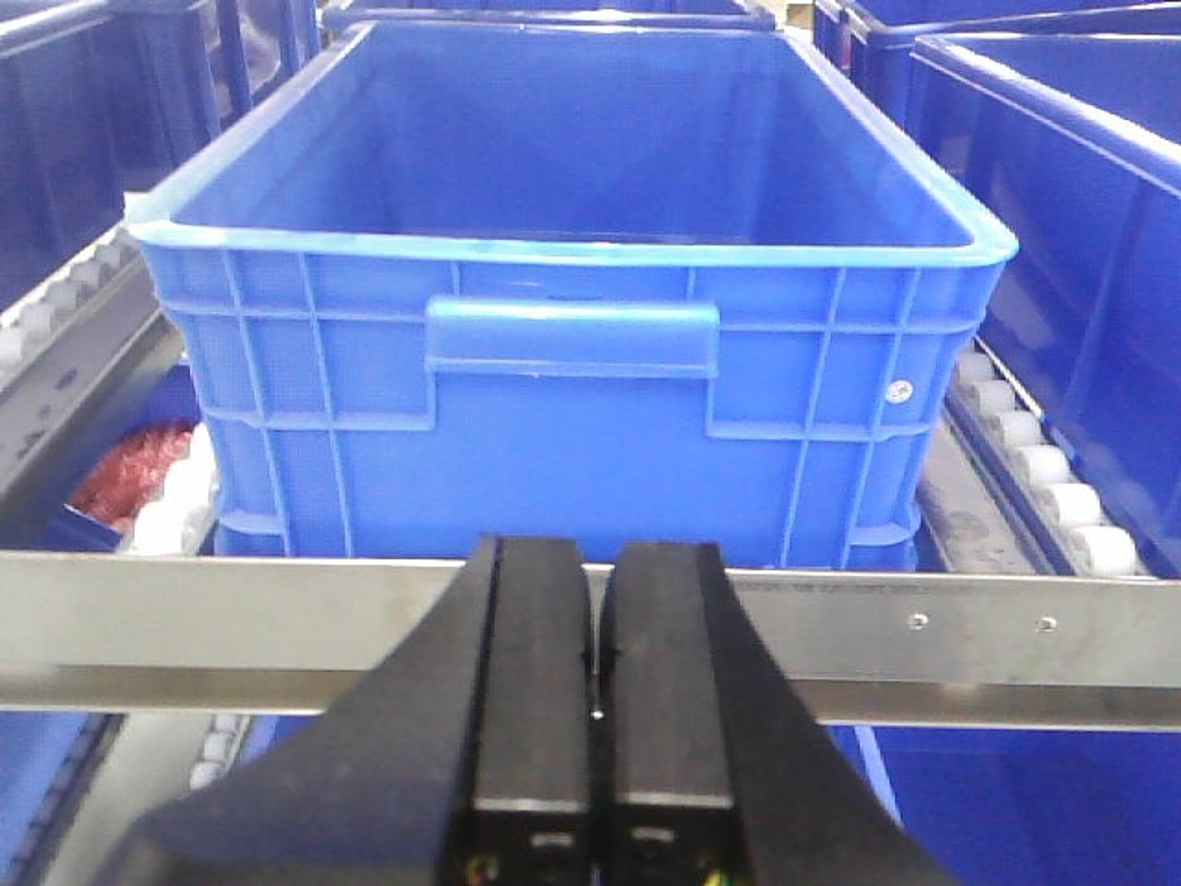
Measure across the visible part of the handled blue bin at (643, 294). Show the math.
Real size ≈ 30.2 cm
Opposite edges: (156, 284), (984, 302)
Apparent size = √((984 - 156)² + (302 - 284)²) = 828 px
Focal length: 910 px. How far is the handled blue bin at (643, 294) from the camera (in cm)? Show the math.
Distance from the camera = focal length · real size / apparent size = 910 · 30.2 / 828 = 33.2 cm
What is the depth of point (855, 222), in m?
0.480
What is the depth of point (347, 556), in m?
0.397
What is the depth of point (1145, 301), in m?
0.431
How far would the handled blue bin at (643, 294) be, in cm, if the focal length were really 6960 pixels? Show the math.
Distance from the camera = focal length · real size / apparent size = 6960 · 30.2 / 828 = 253.9 cm
